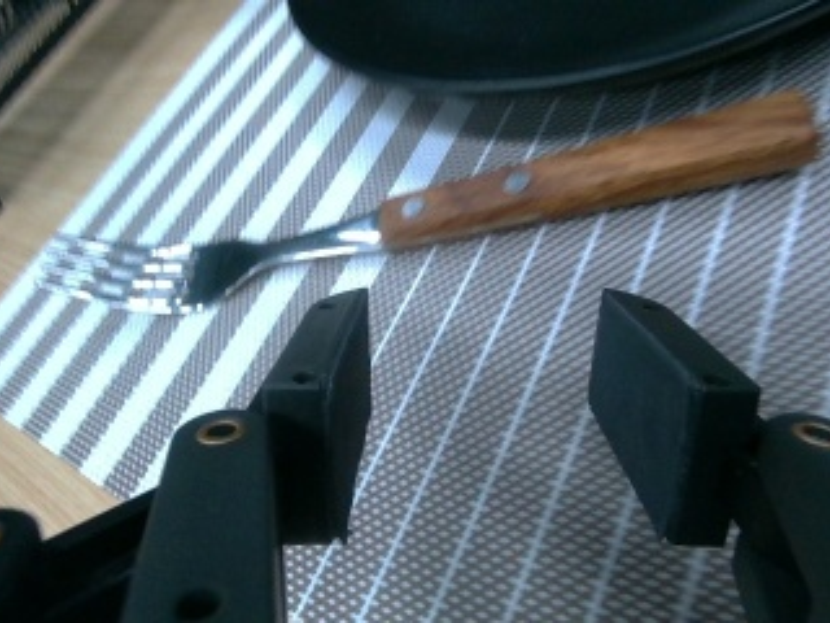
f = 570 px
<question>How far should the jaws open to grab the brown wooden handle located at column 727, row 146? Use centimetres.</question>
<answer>1.4 centimetres</answer>
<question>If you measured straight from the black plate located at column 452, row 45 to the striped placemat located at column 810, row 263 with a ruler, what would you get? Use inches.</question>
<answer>Best guess: 4.4 inches.</answer>
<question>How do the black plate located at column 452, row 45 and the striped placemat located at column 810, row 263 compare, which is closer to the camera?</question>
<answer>Going with the striped placemat.</answer>
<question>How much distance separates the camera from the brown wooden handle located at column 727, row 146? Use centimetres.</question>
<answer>Estimated at 11.8 centimetres.</answer>
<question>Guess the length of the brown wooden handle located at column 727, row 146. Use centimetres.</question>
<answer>I'd put the brown wooden handle located at column 727, row 146 at 9.8 centimetres.</answer>
